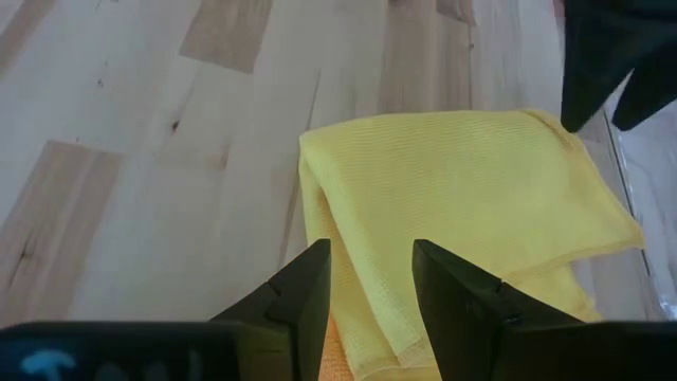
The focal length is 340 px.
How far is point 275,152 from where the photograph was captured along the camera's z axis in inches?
8.25

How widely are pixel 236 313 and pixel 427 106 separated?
0.228m

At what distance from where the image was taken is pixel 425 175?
0.681ft

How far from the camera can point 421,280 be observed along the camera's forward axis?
96 millimetres

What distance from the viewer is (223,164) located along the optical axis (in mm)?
199

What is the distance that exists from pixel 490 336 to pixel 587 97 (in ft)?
0.573

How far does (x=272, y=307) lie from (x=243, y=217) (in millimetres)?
135

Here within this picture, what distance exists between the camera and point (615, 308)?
9.40 inches

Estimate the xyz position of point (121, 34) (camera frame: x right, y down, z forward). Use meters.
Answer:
(-0.135, -0.097, 0.208)

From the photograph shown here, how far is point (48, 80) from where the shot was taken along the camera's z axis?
18.7 centimetres

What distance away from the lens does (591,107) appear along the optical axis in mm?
183

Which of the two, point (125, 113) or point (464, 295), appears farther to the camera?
point (125, 113)

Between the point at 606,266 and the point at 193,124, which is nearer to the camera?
the point at 193,124

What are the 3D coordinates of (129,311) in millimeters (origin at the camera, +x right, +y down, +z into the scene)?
(-101, 57, 162)

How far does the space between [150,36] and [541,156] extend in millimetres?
267

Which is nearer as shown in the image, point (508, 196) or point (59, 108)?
point (59, 108)

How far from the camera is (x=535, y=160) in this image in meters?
0.232

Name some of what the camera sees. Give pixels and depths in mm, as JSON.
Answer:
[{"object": "yellow towel", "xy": [455, 201], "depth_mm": 210}]
